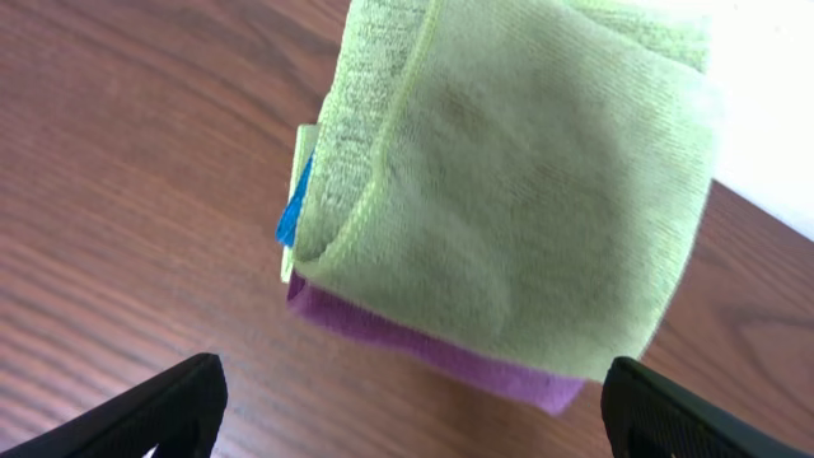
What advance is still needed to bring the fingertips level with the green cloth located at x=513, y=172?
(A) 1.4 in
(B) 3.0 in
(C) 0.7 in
B
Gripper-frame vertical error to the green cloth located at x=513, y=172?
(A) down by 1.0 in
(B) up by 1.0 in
B
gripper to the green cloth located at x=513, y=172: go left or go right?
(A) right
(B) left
A
